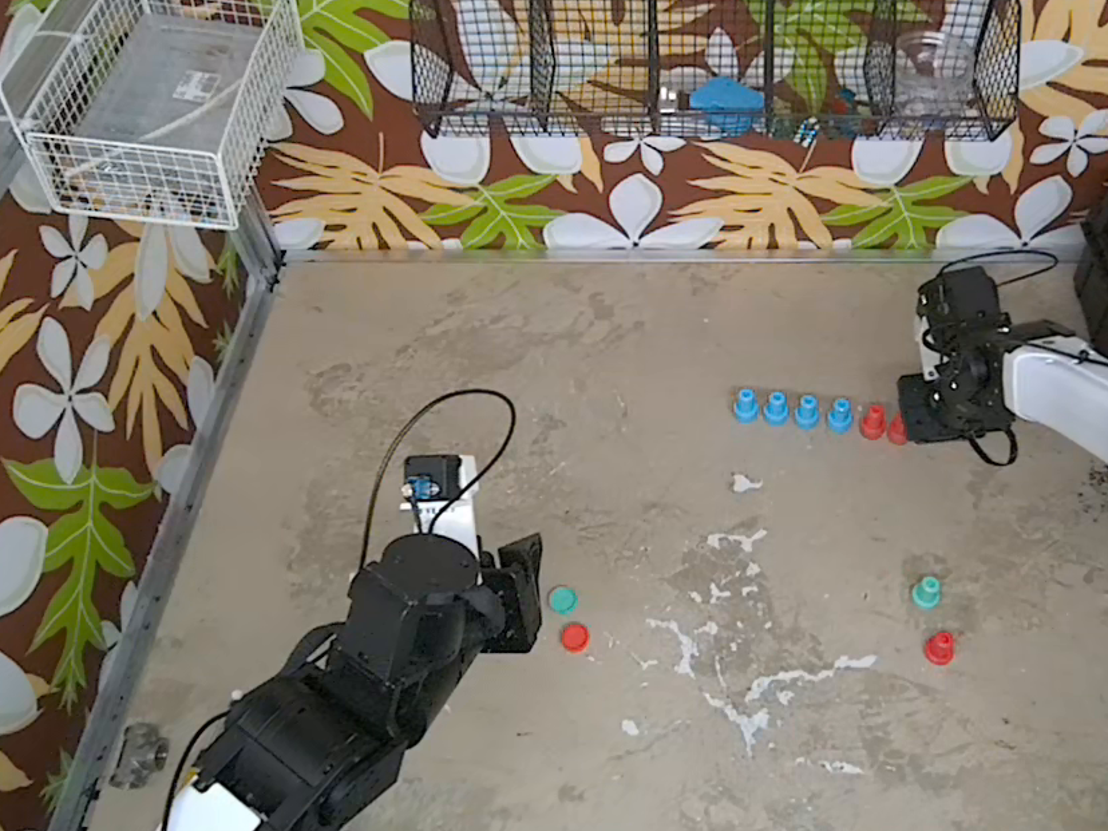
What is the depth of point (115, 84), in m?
0.878
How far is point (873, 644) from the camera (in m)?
0.919
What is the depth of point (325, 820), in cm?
51.7
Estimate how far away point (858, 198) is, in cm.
120.1
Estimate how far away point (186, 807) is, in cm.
49.9
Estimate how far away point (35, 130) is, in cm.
76.1
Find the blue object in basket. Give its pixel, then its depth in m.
(725, 103), 0.964 m
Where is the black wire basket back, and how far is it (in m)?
(565, 31), 1.002 m
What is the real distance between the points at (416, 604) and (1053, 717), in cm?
61.6
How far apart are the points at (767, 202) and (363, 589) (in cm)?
79.5
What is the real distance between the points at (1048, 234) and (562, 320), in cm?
62.7
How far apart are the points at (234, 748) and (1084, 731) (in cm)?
69.8
